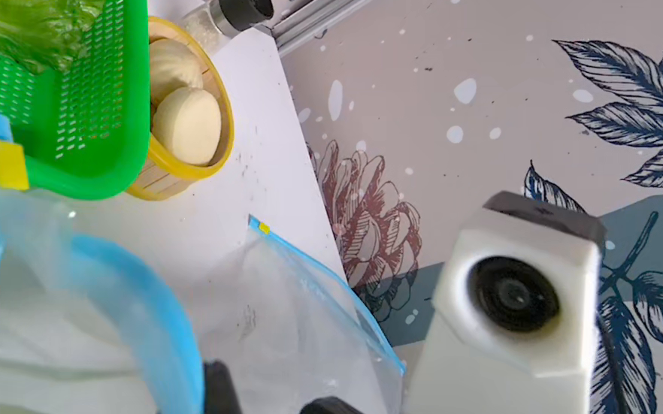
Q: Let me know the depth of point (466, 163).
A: 0.805 meters.
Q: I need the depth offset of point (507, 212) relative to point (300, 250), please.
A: -0.484 meters.
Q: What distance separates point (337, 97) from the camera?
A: 0.896 meters.
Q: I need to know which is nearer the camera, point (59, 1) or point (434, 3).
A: Point (59, 1).
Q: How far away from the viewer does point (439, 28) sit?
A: 0.821 meters.
